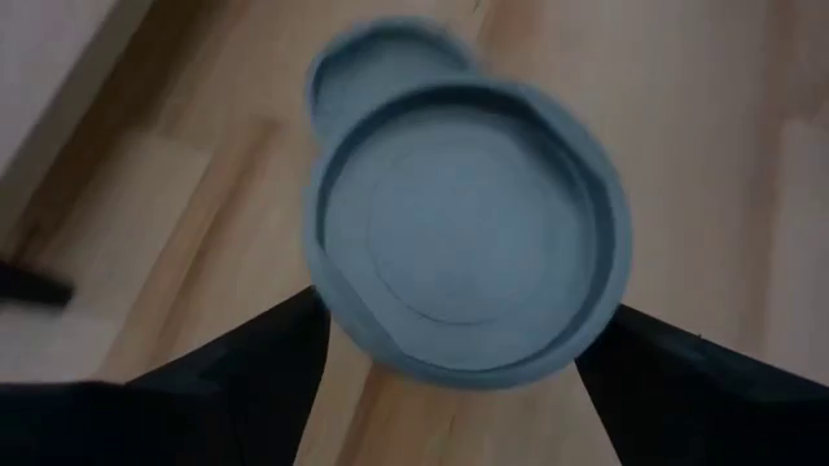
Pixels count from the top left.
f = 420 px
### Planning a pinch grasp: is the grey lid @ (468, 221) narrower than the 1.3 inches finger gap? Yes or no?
No.

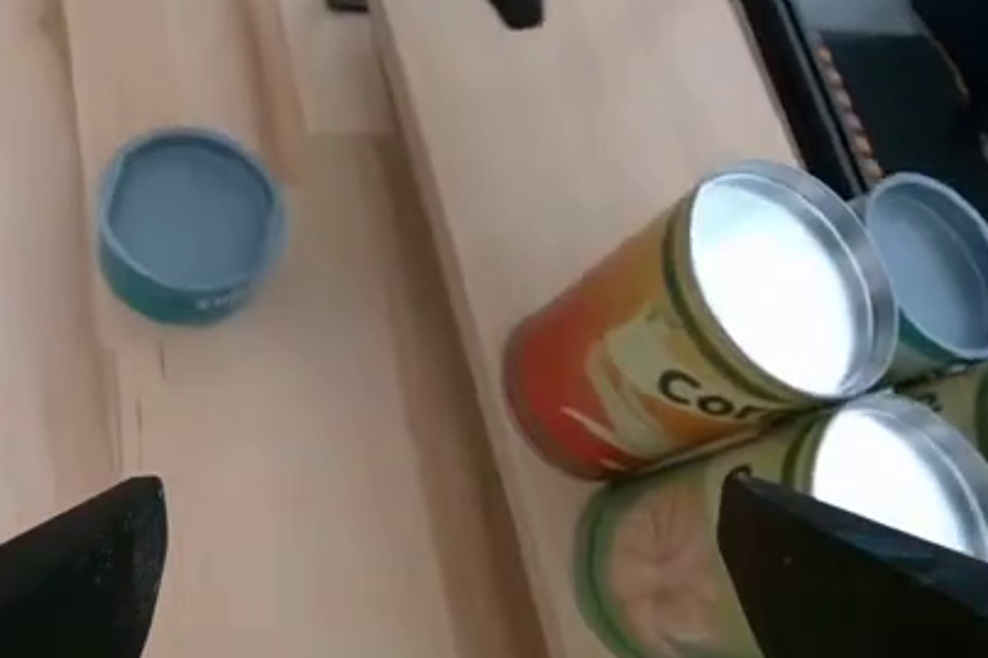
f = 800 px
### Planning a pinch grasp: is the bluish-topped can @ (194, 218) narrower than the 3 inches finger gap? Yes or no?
Yes.

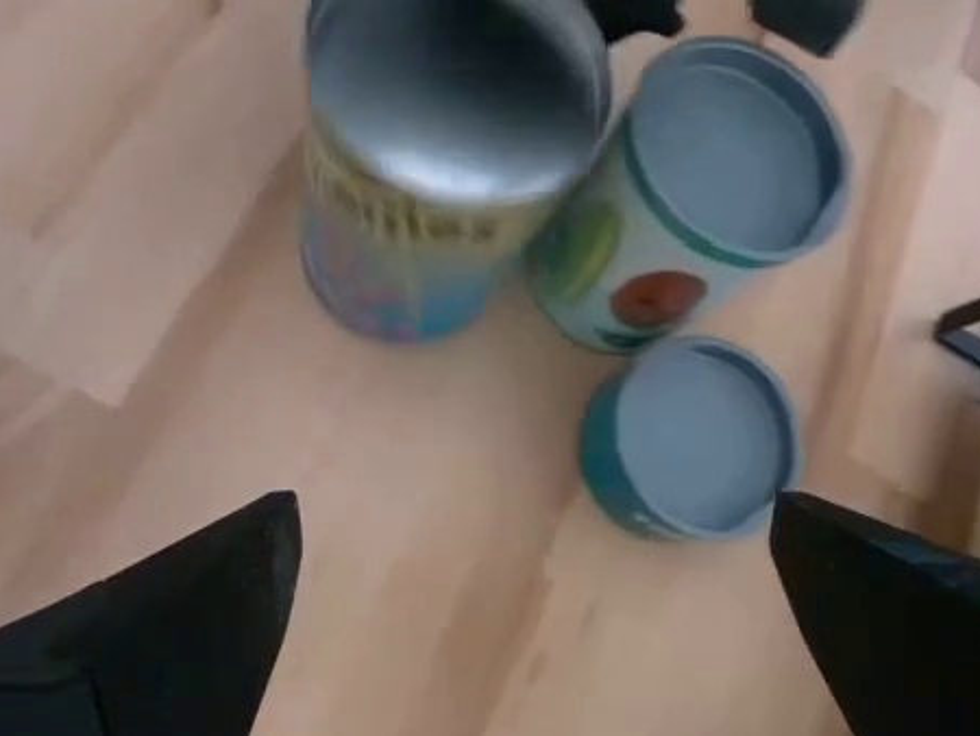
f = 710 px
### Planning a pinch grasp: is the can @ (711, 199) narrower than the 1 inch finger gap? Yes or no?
No.

